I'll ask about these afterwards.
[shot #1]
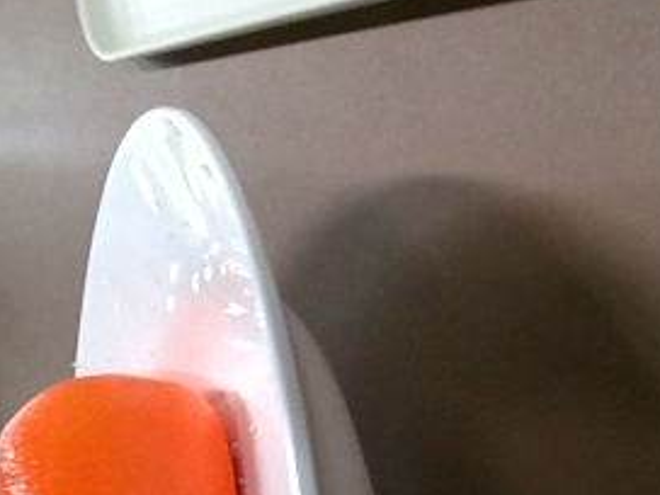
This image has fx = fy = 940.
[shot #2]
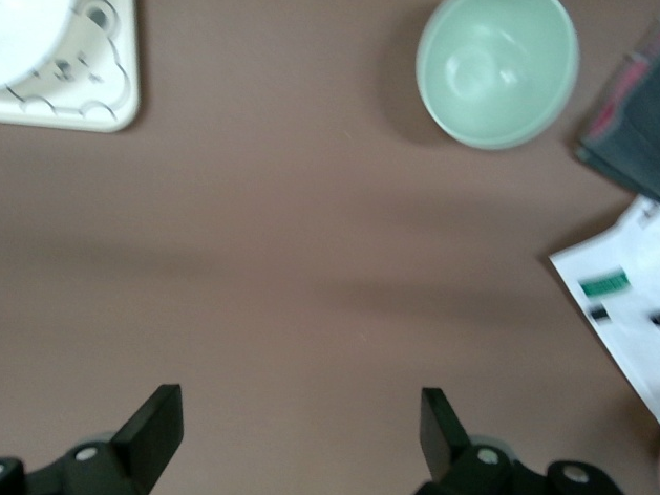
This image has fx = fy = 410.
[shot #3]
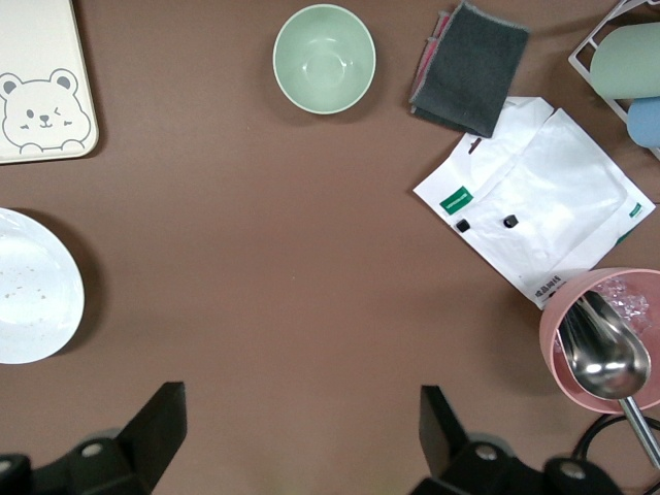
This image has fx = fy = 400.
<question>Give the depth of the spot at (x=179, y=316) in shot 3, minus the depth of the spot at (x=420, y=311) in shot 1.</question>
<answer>357 millimeters.</answer>
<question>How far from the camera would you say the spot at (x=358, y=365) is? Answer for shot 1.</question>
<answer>255 millimeters.</answer>
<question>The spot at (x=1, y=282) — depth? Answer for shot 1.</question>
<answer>587 millimeters.</answer>
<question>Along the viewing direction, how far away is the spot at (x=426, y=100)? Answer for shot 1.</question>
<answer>229 millimeters.</answer>
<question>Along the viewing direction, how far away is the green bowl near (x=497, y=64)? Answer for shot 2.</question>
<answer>354 millimeters.</answer>
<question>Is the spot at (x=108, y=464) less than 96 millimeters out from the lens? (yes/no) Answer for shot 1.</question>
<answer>No.</answer>
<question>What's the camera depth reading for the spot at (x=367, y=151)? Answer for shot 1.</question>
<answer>250 millimeters.</answer>
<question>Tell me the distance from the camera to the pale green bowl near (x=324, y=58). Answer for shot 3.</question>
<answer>505 millimeters.</answer>
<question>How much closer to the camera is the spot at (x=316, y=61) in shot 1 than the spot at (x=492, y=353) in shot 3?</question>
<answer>336 millimeters.</answer>
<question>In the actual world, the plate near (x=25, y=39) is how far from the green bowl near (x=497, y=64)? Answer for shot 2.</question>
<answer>422 millimeters.</answer>
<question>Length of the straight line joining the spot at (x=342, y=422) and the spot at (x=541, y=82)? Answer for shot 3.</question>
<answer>571 millimeters.</answer>
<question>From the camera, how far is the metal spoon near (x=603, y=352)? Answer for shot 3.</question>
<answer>535 millimeters.</answer>
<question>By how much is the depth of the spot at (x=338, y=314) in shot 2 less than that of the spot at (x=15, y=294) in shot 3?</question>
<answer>133 millimeters.</answer>
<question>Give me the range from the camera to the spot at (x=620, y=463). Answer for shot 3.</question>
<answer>650 millimeters.</answer>
